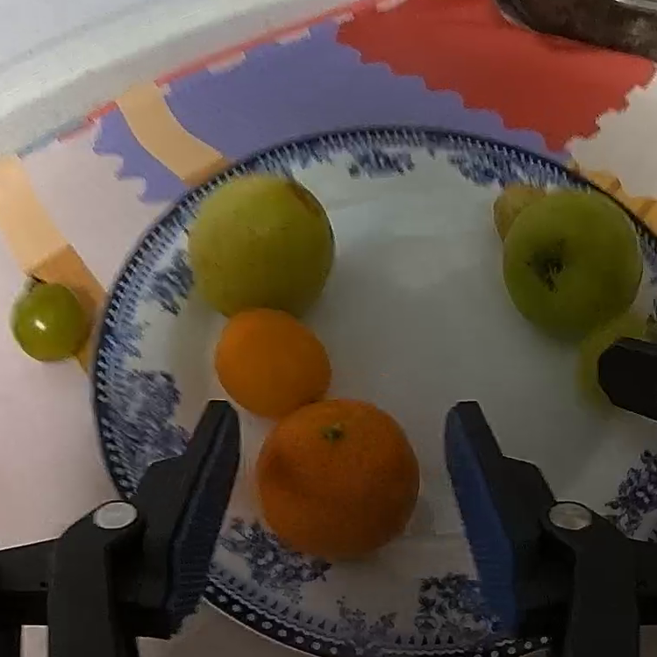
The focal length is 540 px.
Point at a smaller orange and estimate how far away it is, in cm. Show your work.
Pixel: (272, 360)
Endpoints: (221, 388), (316, 336)
Size in the image = sqrt((316 - 221)^2 + (388 - 336)^2) = 108 px
Physical size ≈ 3.1 cm
Depth = focal length * physical size / size in the image = 540 * 3.1 / 108 = 15.5 cm
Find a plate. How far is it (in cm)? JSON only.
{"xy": [393, 634], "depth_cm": 11.0}
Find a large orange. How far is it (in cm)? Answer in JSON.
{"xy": [338, 476], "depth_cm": 11.2}
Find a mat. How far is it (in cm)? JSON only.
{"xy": [489, 68], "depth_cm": 32.5}
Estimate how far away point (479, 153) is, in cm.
23.8
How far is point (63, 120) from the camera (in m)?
0.253
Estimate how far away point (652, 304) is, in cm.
17.9
